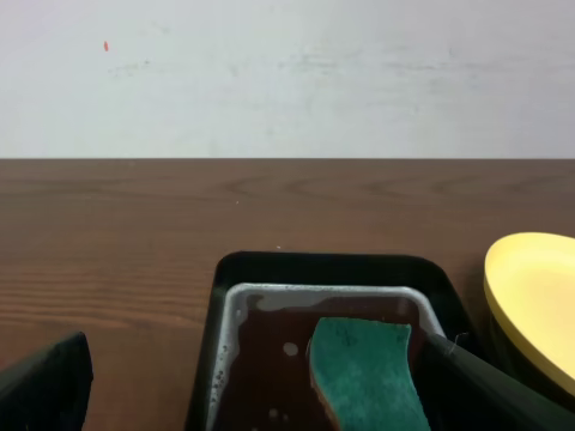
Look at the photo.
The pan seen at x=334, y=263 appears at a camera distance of 0.344 m.
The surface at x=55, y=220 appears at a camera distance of 0.437 m.
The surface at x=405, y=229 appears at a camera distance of 0.458 m.
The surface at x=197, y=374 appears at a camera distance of 0.253 m.
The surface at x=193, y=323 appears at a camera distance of 0.316 m.
